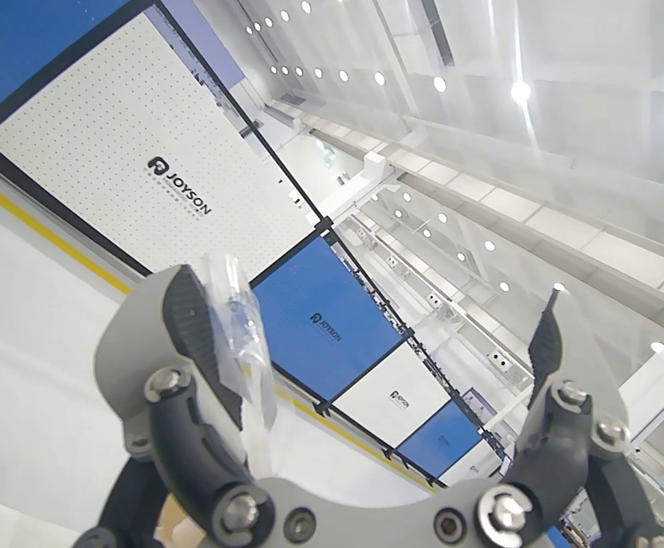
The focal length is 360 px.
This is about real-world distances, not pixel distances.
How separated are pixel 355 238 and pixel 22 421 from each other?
13.371 meters

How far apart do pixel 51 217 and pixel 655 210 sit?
9.653 metres

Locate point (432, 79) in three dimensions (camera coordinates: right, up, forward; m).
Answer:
(2.947, 5.776, 10.207)

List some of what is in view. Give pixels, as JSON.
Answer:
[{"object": "clear plastic bag", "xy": [237, 336]}]

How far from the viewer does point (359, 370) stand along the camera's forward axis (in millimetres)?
3231

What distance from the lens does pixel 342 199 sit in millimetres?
13591

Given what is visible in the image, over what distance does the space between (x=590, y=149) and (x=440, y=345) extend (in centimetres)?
735.9

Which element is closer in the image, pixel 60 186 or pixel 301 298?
pixel 60 186

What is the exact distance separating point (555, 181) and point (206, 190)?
9.314m

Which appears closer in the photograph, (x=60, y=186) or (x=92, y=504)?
(x=92, y=504)

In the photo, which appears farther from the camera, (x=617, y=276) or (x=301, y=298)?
(x=617, y=276)

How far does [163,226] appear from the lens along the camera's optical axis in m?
2.166

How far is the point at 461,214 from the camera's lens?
453.56 inches

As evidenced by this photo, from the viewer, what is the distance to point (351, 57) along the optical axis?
41.145ft

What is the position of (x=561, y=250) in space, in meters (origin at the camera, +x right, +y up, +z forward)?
(6.173, 0.647, 8.910)

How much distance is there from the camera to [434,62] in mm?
9671

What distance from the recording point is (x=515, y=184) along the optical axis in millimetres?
9816

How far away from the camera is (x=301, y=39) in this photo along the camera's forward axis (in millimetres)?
14017
